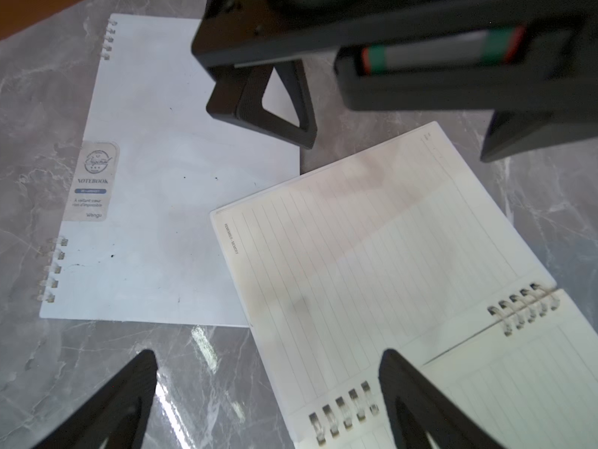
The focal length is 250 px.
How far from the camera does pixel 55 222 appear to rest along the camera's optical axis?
179mm

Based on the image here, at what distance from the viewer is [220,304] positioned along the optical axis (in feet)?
0.580

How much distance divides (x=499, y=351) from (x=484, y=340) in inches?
0.46

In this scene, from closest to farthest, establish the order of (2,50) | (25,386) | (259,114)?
(259,114), (25,386), (2,50)

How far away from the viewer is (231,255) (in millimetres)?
184

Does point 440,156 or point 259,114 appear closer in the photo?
point 259,114

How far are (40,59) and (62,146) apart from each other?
10.4 cm

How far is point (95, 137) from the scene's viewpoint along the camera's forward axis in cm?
19.6

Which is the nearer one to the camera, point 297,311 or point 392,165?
point 297,311

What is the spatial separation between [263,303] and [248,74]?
0.138m

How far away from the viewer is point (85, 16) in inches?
9.22

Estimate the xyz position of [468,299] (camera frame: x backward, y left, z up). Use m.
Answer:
(-0.204, -0.124, -0.052)

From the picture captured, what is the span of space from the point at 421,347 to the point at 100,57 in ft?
1.204

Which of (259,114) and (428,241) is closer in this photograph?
(259,114)

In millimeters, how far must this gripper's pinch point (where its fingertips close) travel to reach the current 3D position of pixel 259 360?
91

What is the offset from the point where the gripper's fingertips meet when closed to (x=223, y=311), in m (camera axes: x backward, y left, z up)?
(-0.082, 0.044, -0.009)

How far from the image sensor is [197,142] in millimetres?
200

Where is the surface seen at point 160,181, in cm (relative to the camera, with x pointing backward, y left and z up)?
(-18.8, 11.1, 3.2)

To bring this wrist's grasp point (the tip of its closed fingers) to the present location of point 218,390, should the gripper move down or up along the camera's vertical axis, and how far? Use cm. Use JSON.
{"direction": "down", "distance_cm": 5.6}

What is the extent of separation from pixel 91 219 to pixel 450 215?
28.6cm

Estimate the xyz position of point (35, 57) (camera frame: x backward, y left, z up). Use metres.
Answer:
(-0.218, 0.263, 0.155)

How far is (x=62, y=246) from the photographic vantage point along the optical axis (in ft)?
0.558

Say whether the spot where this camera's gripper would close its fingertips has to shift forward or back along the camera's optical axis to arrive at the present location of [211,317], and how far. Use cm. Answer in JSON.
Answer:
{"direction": "forward", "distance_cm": 8.1}

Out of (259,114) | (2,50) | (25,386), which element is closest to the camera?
(259,114)

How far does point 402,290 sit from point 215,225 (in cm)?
14.8

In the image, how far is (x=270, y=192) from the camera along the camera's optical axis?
202 mm

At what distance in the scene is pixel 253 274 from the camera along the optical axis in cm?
18.6
